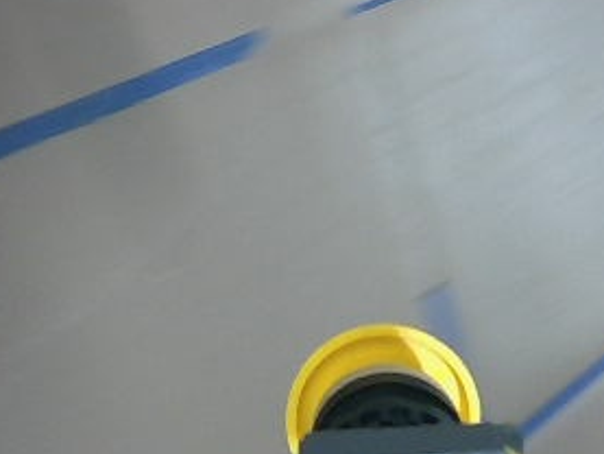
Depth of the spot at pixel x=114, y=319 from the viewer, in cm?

39.5 centimeters

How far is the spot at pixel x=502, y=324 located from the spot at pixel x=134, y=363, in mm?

212 millimeters

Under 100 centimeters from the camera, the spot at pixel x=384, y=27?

Yep

